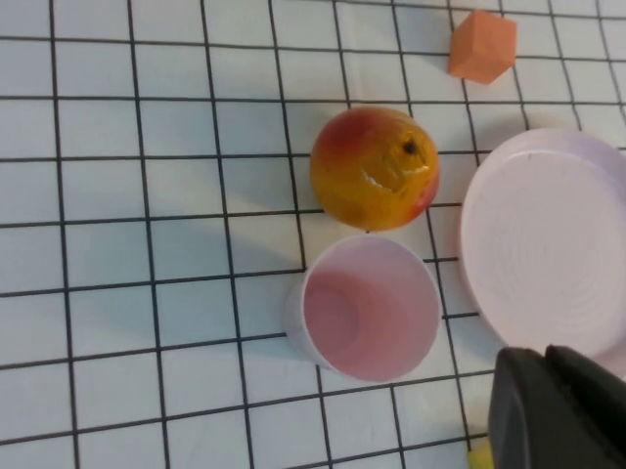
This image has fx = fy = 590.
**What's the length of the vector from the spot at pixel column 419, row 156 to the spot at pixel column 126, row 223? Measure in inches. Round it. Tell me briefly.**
Close to 7 inches.

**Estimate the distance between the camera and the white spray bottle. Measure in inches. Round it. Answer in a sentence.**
I can't answer that: there isn't a white spray bottle in the photo.

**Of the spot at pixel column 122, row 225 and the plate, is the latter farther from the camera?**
Yes.

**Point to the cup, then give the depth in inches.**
column 369, row 307, 15 inches

